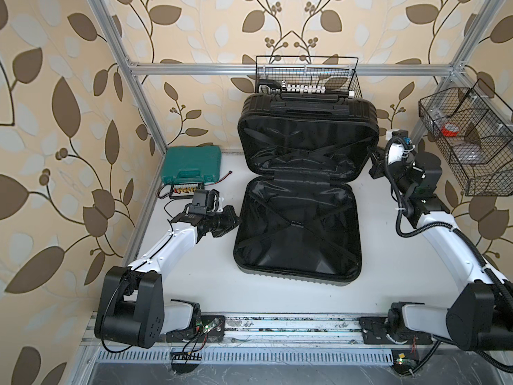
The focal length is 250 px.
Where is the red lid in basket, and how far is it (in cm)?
(451, 130), 82.7 cm
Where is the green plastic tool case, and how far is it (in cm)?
(181, 164), 113.3 cm
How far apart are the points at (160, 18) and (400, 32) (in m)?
0.80
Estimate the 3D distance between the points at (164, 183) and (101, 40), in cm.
55.4
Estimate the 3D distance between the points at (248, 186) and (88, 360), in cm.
69.5
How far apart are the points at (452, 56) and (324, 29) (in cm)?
47.9
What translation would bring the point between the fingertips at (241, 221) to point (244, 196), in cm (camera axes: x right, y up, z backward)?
0.5, 8.3, -6.8
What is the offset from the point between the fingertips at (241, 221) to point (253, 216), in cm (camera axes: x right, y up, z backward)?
3.4, -0.2, -11.6
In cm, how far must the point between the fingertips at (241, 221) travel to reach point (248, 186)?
16.1
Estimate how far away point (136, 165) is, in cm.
105.5
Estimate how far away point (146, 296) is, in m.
0.43
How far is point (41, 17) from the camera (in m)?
0.62
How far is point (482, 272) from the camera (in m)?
0.44
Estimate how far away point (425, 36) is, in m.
0.86
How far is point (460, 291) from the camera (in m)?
0.45
